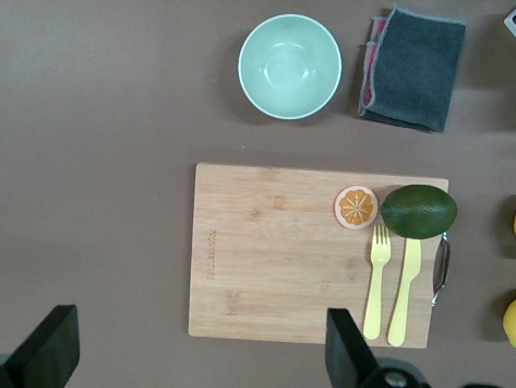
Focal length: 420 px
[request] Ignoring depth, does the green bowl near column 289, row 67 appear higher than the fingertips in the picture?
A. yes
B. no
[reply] A. yes
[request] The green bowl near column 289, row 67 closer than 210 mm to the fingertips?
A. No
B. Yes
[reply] A. No
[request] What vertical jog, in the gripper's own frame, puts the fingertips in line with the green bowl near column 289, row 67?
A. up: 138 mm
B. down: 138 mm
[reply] A. up: 138 mm
